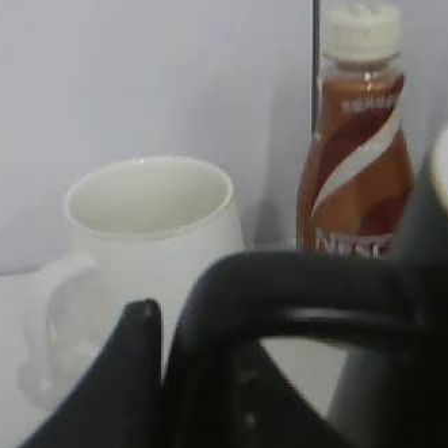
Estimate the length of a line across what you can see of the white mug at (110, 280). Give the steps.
Real size ≈ 14.2 cm
Edge pixels: (29, 395), (197, 160)
Size in the image = √((197 - 29)² + (395 - 160)²) = 289 px
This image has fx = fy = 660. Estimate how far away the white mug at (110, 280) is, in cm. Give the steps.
Distance = focal length · real size / size in the image = 660 · 14.2 / 289 = 32.4 cm
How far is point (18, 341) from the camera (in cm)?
36.0
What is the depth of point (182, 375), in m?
0.092
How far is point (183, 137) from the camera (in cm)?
39.9
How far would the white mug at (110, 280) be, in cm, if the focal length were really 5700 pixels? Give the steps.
Distance = focal length · real size / size in the image = 5700 · 14.2 / 289 = 280.1 cm
